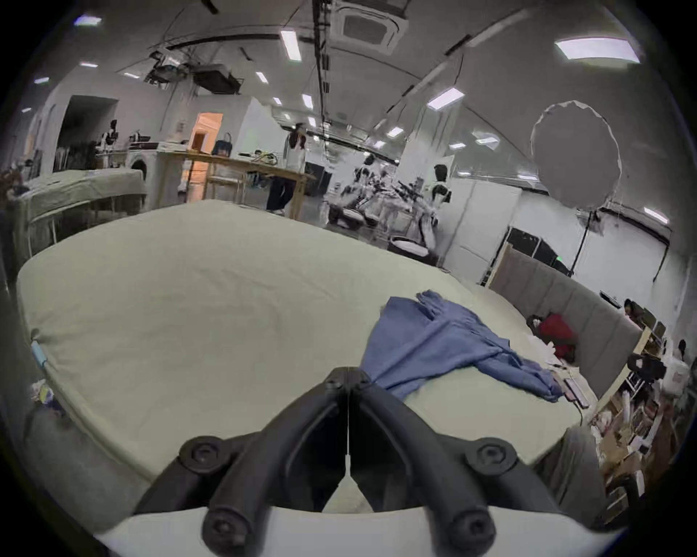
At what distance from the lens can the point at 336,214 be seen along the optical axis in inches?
146.64

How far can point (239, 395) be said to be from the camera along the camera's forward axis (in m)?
0.19

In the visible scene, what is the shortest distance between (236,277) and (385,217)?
14.969ft

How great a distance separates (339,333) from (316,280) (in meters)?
0.20

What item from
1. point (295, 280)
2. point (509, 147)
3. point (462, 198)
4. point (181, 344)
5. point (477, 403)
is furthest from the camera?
point (509, 147)

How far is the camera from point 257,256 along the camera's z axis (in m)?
0.54

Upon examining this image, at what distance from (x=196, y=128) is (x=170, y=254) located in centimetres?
769.5

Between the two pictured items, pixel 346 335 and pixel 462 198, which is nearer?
pixel 346 335

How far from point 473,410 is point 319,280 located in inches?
17.72

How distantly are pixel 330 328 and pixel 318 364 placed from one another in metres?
0.09

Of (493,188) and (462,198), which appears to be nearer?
(493,188)

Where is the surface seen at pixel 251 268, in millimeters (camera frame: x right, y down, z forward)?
(-233, -25, 460)

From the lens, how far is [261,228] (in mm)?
788

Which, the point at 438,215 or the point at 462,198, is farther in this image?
the point at 462,198

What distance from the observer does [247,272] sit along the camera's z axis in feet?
1.44

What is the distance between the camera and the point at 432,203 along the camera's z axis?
7.882ft

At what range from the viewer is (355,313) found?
44.1cm

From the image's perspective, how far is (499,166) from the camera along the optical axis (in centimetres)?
606.9

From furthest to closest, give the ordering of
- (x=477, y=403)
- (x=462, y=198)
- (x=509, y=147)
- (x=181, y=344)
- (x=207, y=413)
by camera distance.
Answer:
(x=509, y=147), (x=462, y=198), (x=477, y=403), (x=181, y=344), (x=207, y=413)

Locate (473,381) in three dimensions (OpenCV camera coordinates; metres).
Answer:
(0.254, 0.209, 0.339)

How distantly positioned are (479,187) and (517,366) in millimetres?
3491

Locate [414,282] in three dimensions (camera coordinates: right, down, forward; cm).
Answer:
(26.3, 1.2, 80.3)

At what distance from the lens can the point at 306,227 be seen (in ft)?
3.43
